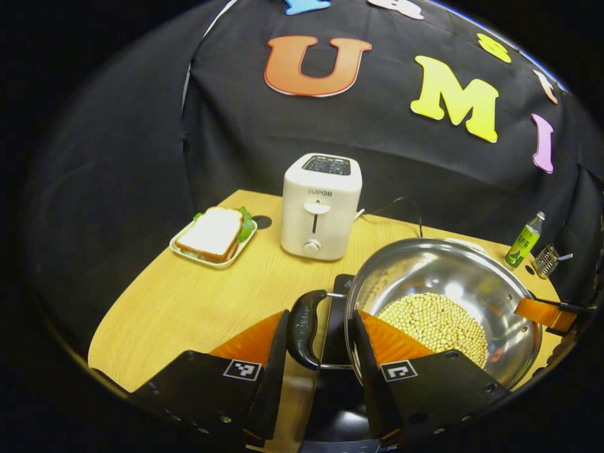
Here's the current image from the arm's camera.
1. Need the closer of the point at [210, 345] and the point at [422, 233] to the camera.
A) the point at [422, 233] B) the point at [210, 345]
B)
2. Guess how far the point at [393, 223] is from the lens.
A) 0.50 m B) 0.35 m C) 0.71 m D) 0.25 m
A)
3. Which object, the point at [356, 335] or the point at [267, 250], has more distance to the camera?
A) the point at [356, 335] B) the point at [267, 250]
B)
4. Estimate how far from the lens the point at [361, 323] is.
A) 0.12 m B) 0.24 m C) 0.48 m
A)
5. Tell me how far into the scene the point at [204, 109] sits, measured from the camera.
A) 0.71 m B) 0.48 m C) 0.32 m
B)
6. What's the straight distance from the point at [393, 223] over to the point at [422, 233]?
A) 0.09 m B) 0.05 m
A)
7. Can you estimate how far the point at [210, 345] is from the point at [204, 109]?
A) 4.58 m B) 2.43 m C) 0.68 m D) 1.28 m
C)
